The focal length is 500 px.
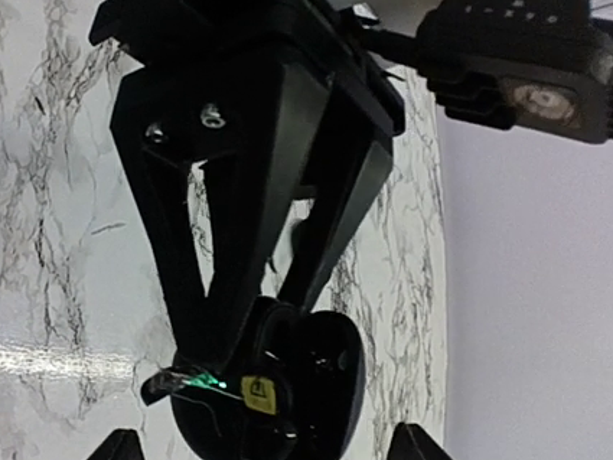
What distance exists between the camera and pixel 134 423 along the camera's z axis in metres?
0.318

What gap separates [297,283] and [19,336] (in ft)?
0.704

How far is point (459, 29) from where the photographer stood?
104 mm

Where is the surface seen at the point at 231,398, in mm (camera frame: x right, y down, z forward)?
(-18, 42, 117)

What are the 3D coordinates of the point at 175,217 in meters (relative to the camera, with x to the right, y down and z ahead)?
(-0.036, -0.003, 0.135)

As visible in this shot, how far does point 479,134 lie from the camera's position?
815 millimetres

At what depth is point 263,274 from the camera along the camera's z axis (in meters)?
0.121

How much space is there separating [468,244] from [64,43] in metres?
0.674

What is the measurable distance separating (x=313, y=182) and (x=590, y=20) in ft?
0.298

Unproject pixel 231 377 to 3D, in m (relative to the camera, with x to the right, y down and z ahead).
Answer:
(-0.018, 0.036, 0.118)

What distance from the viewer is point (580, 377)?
0.638m

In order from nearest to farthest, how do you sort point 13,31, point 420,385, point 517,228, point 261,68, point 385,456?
point 261,68 → point 13,31 → point 385,456 → point 420,385 → point 517,228

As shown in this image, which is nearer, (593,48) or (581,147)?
(593,48)

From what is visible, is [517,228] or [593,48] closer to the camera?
[593,48]

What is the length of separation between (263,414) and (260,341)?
0.060 ft

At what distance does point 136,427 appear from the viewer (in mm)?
317

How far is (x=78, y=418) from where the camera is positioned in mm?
284

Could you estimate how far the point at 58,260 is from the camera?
0.290 meters

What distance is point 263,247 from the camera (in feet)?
0.388

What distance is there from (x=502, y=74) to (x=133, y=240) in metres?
0.293

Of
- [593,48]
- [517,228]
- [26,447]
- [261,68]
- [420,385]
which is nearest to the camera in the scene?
[593,48]

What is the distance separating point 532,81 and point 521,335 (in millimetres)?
697

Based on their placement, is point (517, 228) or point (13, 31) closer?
point (13, 31)
